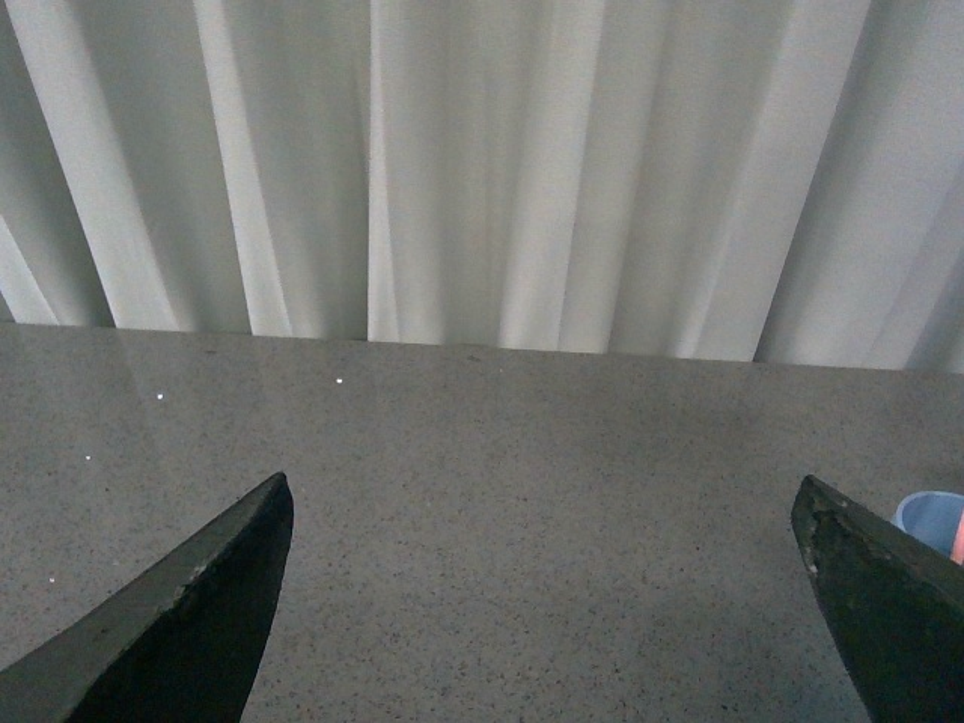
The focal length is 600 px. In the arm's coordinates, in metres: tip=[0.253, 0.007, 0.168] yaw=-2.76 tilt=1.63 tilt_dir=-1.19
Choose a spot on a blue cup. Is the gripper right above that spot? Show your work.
Blue cup: pixel (922, 515)
Where the gripper would land: below the image
Gap right in the image ≈ 0.258 m
Gap up in the image ≈ 0.194 m
Image right, in the arm's axes = (cos(yaw), sin(yaw)) = (cos(-2.76), sin(-2.76)) = (-0.928, -0.372)
Image up, in the arm's axes = (-sin(yaw), cos(yaw)) = (0.372, -0.928)
Move = gap right × image right + gap up × image up = 0.258 × (-0.928, -0.372) + 0.194 × (0.372, -0.928) = (-0.167, -0.276) m
Goal = tip + move = (0.253, 0.007) + (-0.167, -0.276) = (0.086, -0.269) m
Length of the move = √((-0.167)² + (-0.276)²) = 0.323 m
Lined up (within 0.02 m)? 0.323 ≥ 0.02, so no
